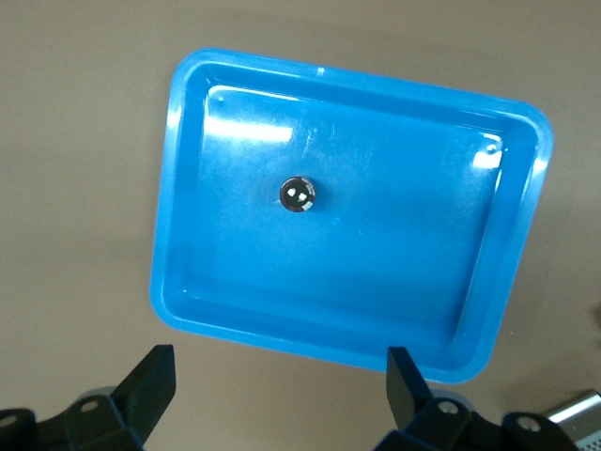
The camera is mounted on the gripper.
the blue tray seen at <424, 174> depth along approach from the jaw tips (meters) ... 0.19
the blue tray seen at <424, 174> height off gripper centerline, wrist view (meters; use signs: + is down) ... -0.10
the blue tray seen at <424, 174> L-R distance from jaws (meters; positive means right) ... +0.13
